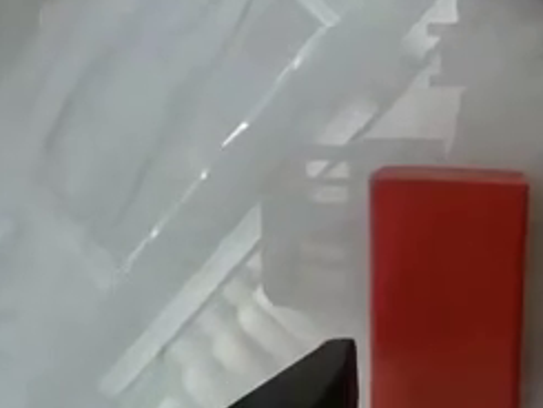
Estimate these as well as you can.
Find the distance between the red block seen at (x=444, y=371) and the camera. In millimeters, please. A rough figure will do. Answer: 112 mm
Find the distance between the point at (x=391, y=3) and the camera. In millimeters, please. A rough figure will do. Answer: 120 mm
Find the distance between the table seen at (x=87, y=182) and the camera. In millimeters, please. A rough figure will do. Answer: 145 mm
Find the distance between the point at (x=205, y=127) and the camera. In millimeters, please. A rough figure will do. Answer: 135 mm
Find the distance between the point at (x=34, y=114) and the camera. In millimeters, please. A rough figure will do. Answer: 146 mm
